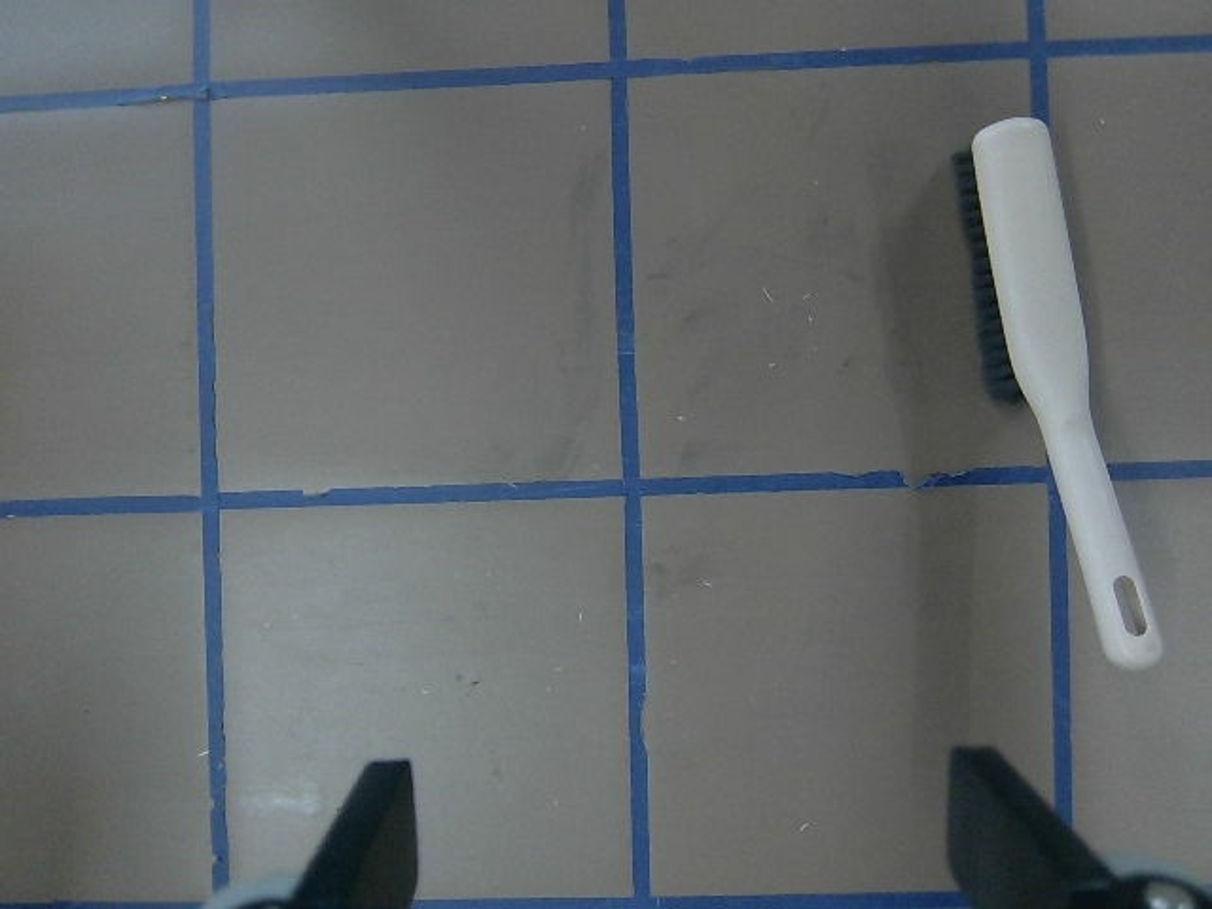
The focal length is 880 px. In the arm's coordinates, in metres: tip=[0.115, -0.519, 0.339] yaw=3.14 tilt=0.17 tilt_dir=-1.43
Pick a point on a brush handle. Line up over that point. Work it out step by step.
Brush handle: at (1112, 576)
Going straight down, the gripper lands at: (653, 598)
Gap right in the image ≈ 0.214 m
Gap up in the image ≈ 0.012 m
Image right, in the arm's axes = (cos(yaw), sin(yaw)) = (cos(3.14), sin(3.14)) = (-1.000, 0.002)
Image up, in the arm's axes = (-sin(yaw), cos(yaw)) = (-0.002, -1.000)
Move = gap right × image right + gap up × image up = 0.214 × (-1.000, 0.002) + 0.012 × (-0.002, -1.000) = (-0.214, -0.012) m
New position = tip + move = (0.115, -0.519) + (-0.214, -0.012) = (-0.099, -0.531) m
Length of the move = √((-0.214)² + (-0.012)²) = 0.214 m
Lined up before the move (within 0.02 m)? 0.214 ≥ 0.02, so no
